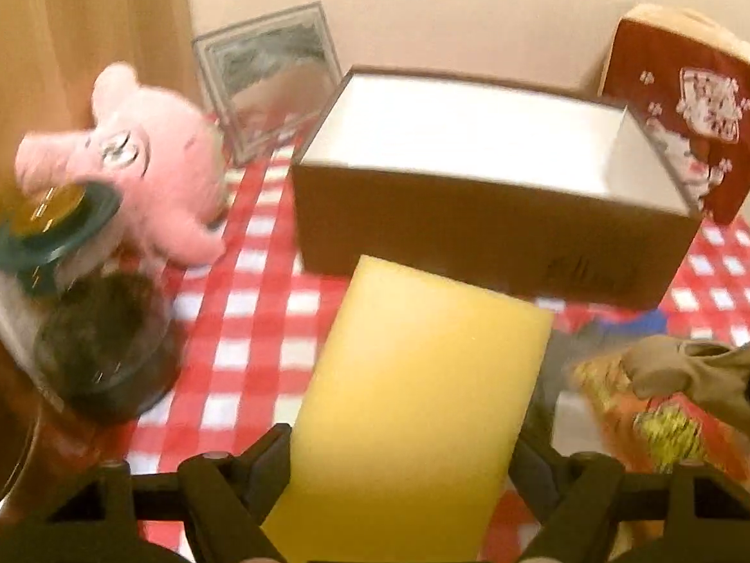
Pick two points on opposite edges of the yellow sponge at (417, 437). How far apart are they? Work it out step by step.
True size: about 6.4 cm
Opposite edges: (303, 402), (507, 466)
Apparent size = sqrt((507 - 303)^2 + (466 - 402)^2) = 214 px
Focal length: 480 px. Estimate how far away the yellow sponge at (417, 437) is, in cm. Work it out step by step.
Depth = focal length * true size / apparent size = 480 * 6.4 / 214 = 14.4 cm
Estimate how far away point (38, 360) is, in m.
0.252
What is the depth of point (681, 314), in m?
0.421
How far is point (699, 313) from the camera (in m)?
0.423
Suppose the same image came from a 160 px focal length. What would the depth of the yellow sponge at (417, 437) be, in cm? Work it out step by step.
Depth = focal length * true size / apparent size = 160 * 6.4 / 214 = 4.8 cm
